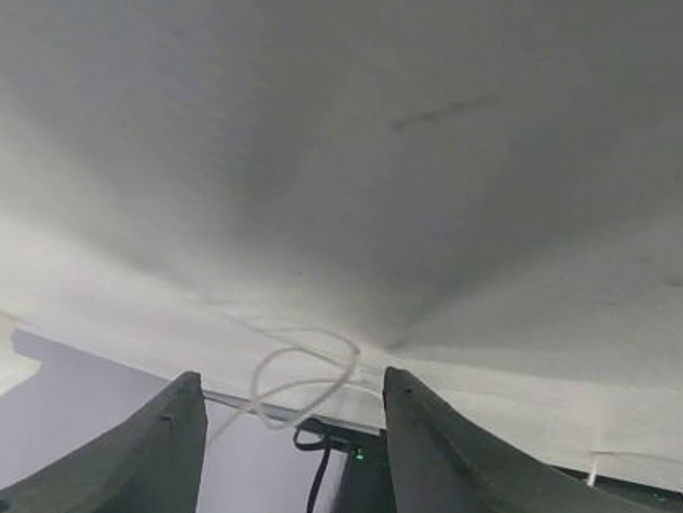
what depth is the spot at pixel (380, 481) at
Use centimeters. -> The camera sees the spot at pixel (380, 481) at a depth of 48.9 cm.
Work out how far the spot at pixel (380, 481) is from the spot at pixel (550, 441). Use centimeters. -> Taking depth into account, the spot at pixel (380, 481) and the spot at pixel (550, 441) are 31.3 cm apart.
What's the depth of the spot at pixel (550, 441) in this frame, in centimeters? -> In camera coordinates, the spot at pixel (550, 441) has a depth of 20.1 cm.
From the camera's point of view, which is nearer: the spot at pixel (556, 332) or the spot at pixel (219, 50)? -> Weighing the spot at pixel (556, 332) against the spot at pixel (219, 50) for camera distance, the nearer is the spot at pixel (219, 50).
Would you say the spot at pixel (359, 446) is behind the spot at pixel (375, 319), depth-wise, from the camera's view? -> Yep.
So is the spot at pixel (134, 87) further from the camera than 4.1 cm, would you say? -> Yep.
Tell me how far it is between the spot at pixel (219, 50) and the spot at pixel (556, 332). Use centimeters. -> The spot at pixel (219, 50) and the spot at pixel (556, 332) sit about 6.6 cm from each other.
